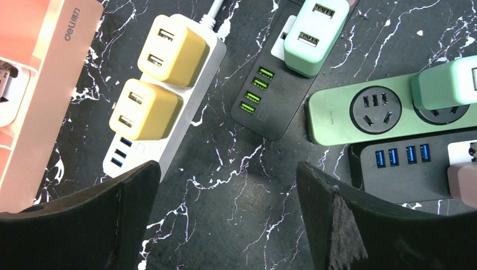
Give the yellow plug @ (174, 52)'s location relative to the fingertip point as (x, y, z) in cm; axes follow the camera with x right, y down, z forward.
(-3.4, -7.3, 0.7)
